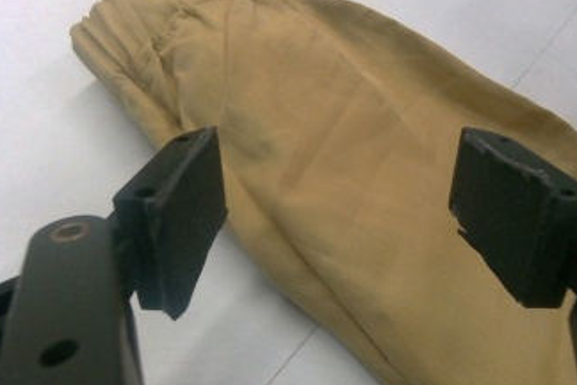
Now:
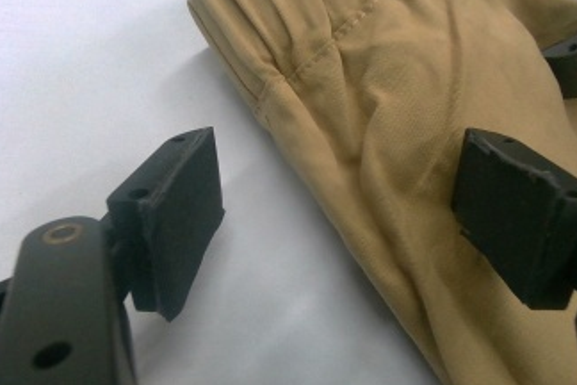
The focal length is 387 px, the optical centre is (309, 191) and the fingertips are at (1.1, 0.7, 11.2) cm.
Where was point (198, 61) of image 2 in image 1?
[92, 87]
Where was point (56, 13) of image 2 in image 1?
out of view
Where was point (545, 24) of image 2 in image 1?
[337, 18]
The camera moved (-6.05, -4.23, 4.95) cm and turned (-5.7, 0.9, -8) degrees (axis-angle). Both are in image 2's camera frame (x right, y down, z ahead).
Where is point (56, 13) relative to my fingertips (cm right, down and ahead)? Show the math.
Same point in image 1: out of view, so can't triangulate
Estimated depth: about 13.1 cm
Right of the camera: about -8.7 cm
Down from the camera: about -6.1 cm
From the fingertips = (right, down, depth) - fingertips = (-8.7, -6.1, 13.1) - (1.1, 0.7, 11.2) = (-9.8, -6.8, 1.9) cm
If I closed now, would that point be between the fingertips? no
